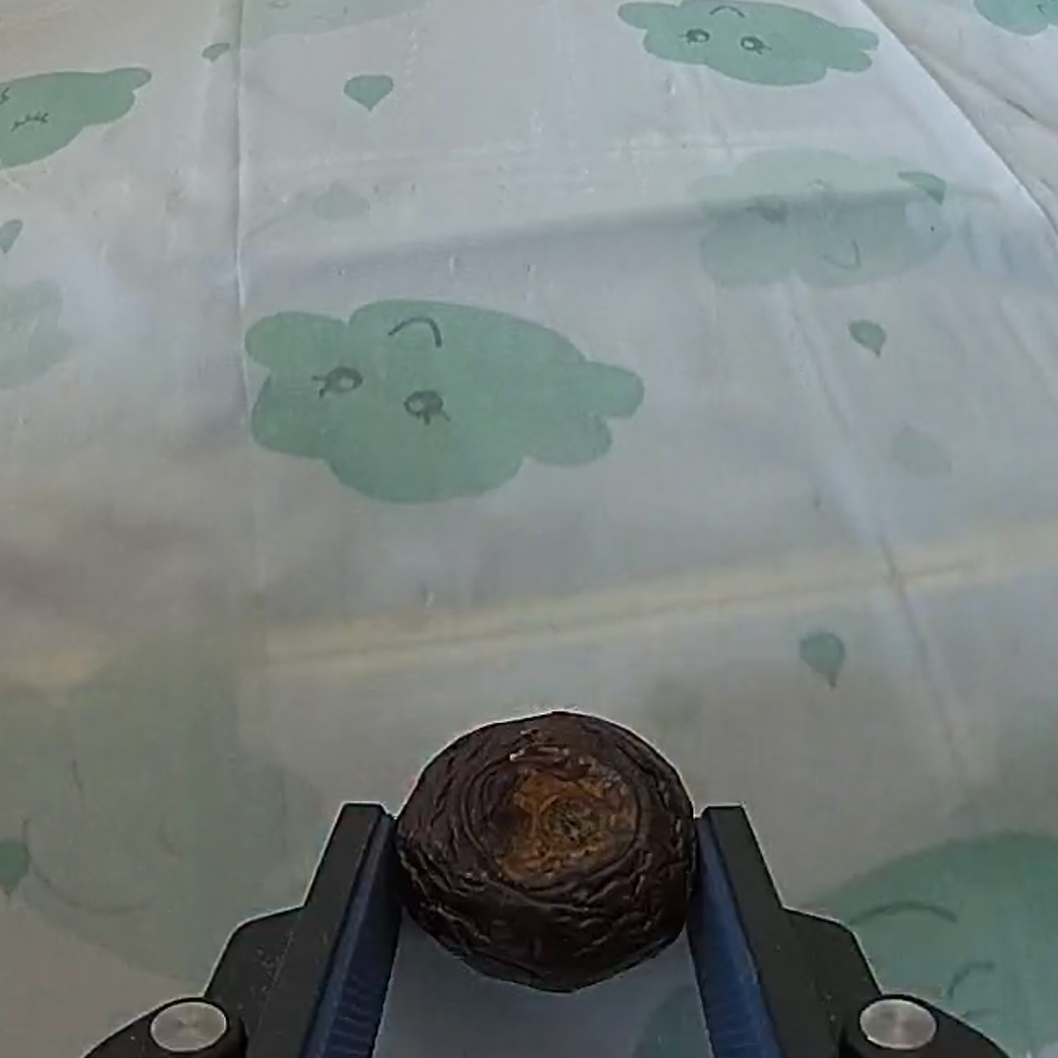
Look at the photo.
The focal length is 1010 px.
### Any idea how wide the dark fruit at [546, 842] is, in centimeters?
3.3

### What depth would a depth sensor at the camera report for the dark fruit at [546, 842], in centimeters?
10.5

